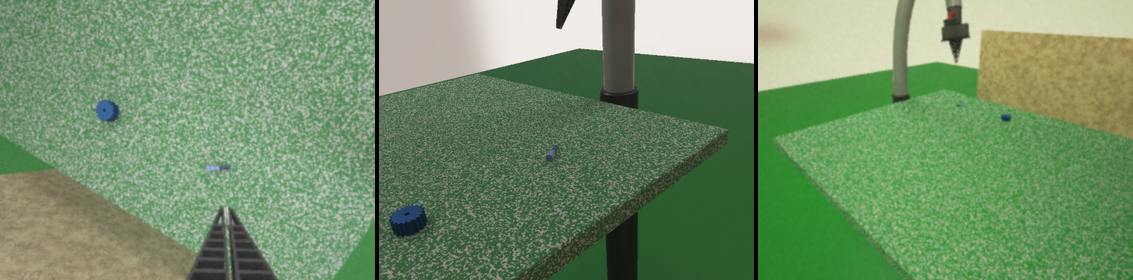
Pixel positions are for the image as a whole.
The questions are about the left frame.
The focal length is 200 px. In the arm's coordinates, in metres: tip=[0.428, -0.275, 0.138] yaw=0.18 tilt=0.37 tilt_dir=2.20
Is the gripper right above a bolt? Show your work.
Bolt: at (217, 168)
Spot straight below the gripper: (237, 176)
Gap right in the image ≈ -0.034 m
Gap up in the image ≈ 0.014 m
Image right, in the arm's axes = (cos(yaw), sin(yaw)) = (cos(0.18), sin(0.18)) = (0.984, 0.179)
Image up, in the arm's axes = (-sin(yaw), cos(yaw)) = (-0.179, 0.984)
Move = gap right × image right + gap up × image up = -0.034 × (0.984, 0.179) + 0.014 × (-0.179, 0.984) = (-0.036, 0.008) m
Goal = tip + move = (0.428, -0.275) + (-0.036, 0.008) = (0.392, -0.267) m
Distance to move = √((-0.036)² + 0.008²) = 0.037 m
Lined up (within 0.02 m)? 0.037 ≥ 0.02, so no
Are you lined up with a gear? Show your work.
Gear: at (106, 110)
Spot straight below the gripper: (237, 176)
Gap right in the image ≈ -0.235 m
Gap up in the image ≈ 0.109 m
Image right, in the arm's axes = (cos(yaw), sin(yaw)) = (cos(0.18), sin(0.18)) = (0.984, 0.179)
Image up, in the arm's axes = (-sin(yaw), cos(yaw)) = (-0.179, 0.984)
Move = gap right × image right + gap up × image up = -0.235 × (0.984, 0.179) + 0.109 × (-0.179, 0.984) = (-0.251, 0.065) m
Goal = tip + move = (0.428, -0.275) + (-0.251, 0.065) = (0.177, -0.210) m
Distance to move = √((-0.251)² + 0.065²) = 0.259 m
Lined up (within 0.02 m)? 0.259 ≥ 0.02, so no
